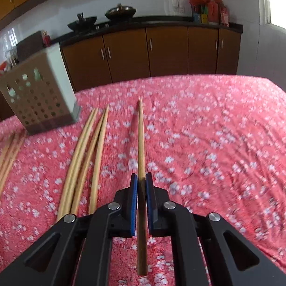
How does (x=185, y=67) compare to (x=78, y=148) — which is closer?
(x=78, y=148)

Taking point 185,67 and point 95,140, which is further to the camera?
point 185,67

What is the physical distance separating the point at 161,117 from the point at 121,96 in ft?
0.36

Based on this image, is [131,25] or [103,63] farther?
[103,63]

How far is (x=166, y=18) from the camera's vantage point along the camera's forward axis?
1299 mm

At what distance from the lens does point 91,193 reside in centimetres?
14.5

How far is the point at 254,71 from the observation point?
1.12 metres

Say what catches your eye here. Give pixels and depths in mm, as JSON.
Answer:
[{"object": "cloth", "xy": [235, 141], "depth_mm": 180}]

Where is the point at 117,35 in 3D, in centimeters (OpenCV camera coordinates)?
(-22.0, -92.0, 97.5)

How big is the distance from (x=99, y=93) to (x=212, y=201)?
0.31 metres

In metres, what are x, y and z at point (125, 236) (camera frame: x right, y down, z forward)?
(-0.009, 0.051, 0.066)

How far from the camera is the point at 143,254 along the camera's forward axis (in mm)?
78

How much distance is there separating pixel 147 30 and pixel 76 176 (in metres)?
1.32

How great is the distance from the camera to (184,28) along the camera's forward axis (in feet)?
3.28

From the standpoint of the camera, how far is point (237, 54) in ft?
4.07

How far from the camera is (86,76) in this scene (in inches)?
46.50

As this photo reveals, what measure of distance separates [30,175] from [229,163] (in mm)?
287

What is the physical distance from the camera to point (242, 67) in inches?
50.24
